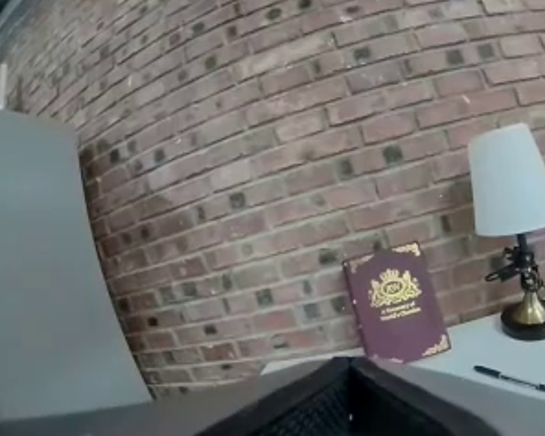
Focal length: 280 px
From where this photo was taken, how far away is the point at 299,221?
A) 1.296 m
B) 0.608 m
B)
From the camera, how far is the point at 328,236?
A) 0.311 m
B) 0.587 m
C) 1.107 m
B)
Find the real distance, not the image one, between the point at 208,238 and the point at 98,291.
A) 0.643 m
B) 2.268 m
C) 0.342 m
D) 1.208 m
C)
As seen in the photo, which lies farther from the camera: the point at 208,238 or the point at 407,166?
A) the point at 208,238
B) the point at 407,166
A)
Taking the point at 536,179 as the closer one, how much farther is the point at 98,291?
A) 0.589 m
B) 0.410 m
B)
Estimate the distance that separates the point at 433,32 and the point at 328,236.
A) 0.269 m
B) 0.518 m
B)
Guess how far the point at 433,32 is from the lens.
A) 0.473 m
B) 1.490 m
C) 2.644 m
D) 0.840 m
A)
